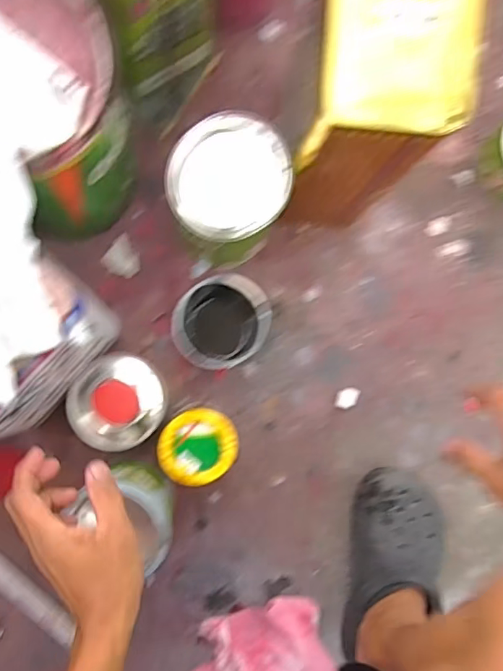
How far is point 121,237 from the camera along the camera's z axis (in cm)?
63.3

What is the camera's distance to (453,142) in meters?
0.691

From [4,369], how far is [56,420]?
0.240 meters

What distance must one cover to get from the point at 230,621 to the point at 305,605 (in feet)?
0.322

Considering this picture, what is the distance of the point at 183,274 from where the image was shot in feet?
2.095

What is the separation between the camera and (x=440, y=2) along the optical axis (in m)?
0.432

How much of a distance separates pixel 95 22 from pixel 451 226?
17.72 inches

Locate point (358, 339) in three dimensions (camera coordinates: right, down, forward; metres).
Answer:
(0.131, 0.014, 0.654)

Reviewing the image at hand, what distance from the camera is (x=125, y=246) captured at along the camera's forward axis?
0.629 meters

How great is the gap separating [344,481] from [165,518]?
258mm

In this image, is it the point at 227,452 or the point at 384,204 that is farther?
the point at 384,204

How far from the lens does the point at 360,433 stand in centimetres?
64.5

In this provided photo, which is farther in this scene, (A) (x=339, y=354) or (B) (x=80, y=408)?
(A) (x=339, y=354)

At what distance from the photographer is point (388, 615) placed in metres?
0.524

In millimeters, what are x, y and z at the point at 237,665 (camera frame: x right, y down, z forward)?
(-17, 405, 552)

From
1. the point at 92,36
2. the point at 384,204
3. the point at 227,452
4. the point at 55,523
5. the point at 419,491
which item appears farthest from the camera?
the point at 384,204

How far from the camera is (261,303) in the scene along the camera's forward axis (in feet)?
1.843

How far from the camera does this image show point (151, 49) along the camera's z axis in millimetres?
584

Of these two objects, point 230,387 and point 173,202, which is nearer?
point 173,202

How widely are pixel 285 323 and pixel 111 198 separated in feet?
0.792

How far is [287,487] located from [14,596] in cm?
36.9

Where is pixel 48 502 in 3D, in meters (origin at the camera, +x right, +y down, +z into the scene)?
(-0.176, 0.146, 0.408)

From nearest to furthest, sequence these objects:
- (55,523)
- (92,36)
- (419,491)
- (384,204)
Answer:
1. (55,523)
2. (92,36)
3. (419,491)
4. (384,204)
